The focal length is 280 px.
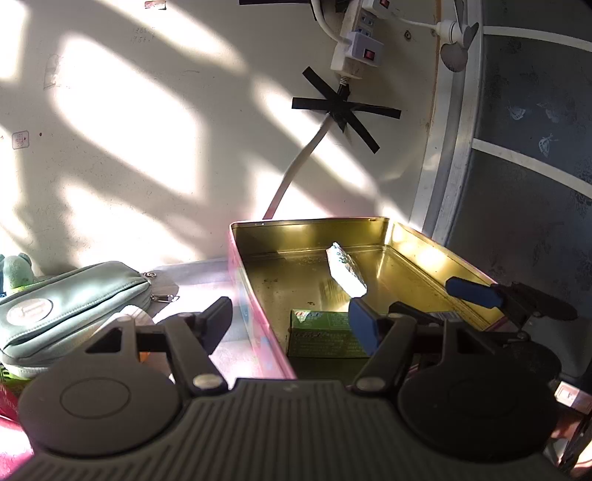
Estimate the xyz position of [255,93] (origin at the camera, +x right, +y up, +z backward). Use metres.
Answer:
(-0.047, 0.208, -0.357)

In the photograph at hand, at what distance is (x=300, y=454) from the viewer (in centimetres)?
3.9

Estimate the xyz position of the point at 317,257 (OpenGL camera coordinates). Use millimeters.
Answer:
(49, -33, -466)

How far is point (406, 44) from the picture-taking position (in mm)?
410

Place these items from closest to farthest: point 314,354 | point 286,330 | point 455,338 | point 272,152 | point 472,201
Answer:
point 455,338
point 314,354
point 286,330
point 272,152
point 472,201

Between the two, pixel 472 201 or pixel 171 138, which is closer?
pixel 171 138

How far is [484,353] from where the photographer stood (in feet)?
0.224

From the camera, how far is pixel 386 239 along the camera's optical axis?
51.3cm

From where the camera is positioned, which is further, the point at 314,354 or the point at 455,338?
the point at 314,354

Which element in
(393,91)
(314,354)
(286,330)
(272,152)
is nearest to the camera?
(314,354)

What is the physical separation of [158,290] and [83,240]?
0.503ft

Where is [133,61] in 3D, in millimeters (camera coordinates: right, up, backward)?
(-204, 232, -264)

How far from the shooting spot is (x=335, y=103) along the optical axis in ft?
1.338

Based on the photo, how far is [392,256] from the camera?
496 mm

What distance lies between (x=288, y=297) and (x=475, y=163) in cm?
48.8

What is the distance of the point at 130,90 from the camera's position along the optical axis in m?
0.282

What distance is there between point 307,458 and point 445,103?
0.637 metres

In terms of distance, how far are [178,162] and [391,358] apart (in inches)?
14.52

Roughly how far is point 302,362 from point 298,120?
13.42 inches

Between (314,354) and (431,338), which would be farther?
(314,354)

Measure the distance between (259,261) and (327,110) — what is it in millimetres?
267

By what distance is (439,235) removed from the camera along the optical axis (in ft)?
1.919

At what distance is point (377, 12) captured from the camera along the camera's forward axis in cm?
29.8
